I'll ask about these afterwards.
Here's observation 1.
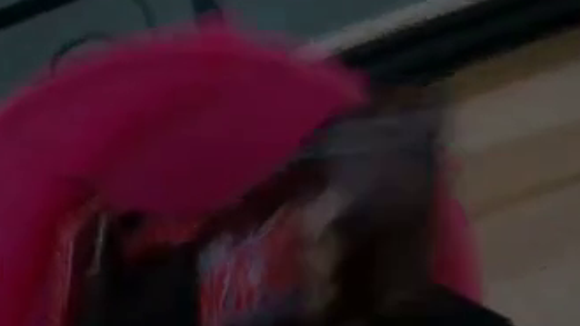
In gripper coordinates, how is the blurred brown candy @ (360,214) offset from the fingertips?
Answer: Approximately 0.01 m to the right, 0.02 m up and 0.01 m back.
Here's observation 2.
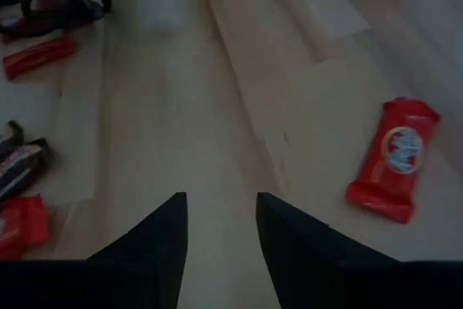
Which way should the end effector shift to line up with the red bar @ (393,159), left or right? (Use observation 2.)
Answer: Right, that's it.
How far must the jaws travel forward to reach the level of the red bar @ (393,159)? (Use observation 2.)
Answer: The red bar @ (393,159): 0.07 m.
